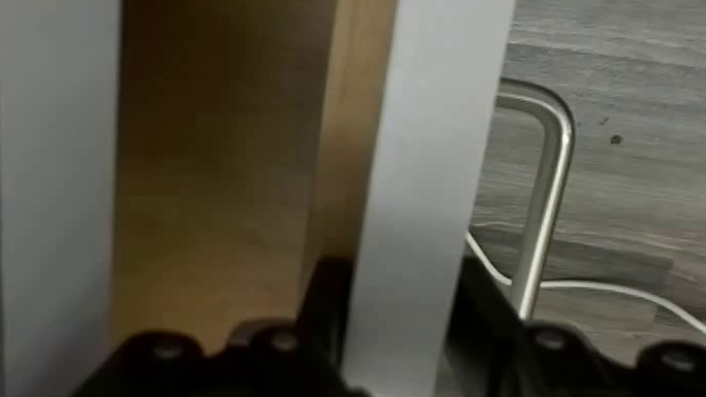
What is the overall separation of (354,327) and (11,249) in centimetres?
7.0

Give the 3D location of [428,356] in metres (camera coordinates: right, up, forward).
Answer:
(0.014, -0.030, 0.147)

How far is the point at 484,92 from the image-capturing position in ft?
0.422

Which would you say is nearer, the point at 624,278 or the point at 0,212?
the point at 0,212

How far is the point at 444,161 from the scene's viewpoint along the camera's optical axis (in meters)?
0.134

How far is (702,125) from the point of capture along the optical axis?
36.97 inches

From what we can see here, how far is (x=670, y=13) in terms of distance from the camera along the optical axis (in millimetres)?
904

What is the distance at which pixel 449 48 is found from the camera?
0.127 meters

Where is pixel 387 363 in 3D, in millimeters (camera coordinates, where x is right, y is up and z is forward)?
(6, -32, 148)

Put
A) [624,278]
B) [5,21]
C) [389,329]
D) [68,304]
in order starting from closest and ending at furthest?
1. [5,21]
2. [68,304]
3. [389,329]
4. [624,278]

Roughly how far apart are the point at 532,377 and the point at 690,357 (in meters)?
0.026

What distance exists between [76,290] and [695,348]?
0.104m

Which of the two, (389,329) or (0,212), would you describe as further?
(389,329)

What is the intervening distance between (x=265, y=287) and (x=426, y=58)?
0.108 meters

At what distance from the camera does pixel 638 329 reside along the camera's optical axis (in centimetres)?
103.1

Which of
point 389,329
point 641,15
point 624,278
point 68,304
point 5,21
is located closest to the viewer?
point 5,21

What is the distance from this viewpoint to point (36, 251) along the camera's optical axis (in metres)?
0.104

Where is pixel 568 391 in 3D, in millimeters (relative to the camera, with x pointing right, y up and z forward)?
(32, -29, 118)

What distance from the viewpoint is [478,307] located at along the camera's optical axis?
150 millimetres

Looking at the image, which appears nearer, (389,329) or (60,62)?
(60,62)

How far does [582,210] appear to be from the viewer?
984mm

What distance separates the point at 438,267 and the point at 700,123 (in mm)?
889

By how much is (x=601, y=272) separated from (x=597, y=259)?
0.065 feet
